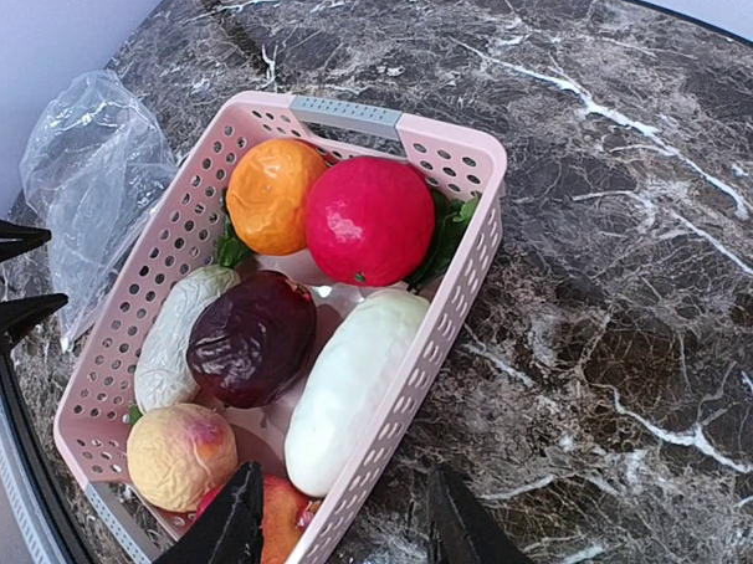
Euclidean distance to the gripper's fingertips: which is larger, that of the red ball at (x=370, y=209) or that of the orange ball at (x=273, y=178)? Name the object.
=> orange ball
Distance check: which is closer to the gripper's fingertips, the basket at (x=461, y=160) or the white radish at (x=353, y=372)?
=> white radish
